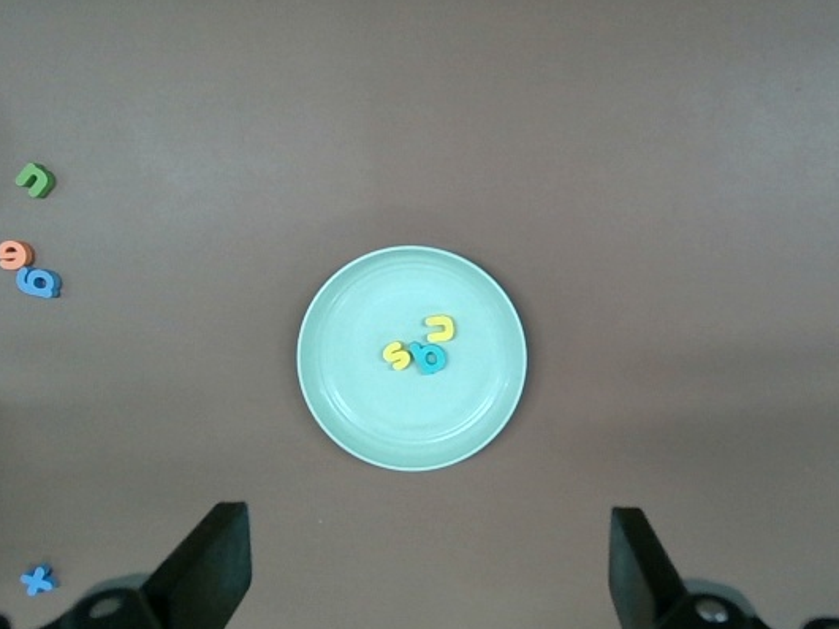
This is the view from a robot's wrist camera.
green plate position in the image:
(345, 406)
